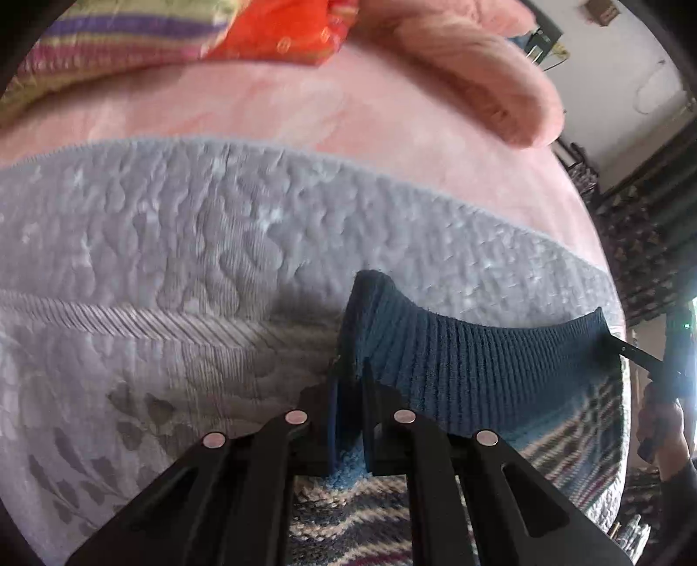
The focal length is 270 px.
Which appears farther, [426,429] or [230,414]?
[230,414]

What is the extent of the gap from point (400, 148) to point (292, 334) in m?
0.201

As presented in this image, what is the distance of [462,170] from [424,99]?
16.0cm

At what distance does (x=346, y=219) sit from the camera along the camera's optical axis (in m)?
0.169

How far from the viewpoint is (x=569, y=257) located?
0.308 m

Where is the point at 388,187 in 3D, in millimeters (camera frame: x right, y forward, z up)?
(31, 196, 85)

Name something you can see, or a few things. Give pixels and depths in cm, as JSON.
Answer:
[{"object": "grey quilted bedspread", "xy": [153, 261], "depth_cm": 11.4}, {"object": "small striped knit sweater", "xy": [479, 370], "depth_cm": 16.1}]

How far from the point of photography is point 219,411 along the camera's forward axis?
10.6 cm

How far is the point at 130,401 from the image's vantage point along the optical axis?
88 mm

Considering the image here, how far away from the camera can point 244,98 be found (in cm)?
18.1

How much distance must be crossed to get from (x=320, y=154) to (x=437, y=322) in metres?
0.148

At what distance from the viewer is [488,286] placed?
0.202m

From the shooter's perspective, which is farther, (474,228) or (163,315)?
(474,228)

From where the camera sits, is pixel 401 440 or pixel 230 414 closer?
pixel 401 440

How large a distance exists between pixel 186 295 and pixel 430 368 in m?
0.138

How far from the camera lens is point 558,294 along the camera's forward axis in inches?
10.02

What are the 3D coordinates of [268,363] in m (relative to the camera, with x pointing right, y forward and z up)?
(-0.038, 0.123, -0.032)

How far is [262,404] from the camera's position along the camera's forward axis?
114mm
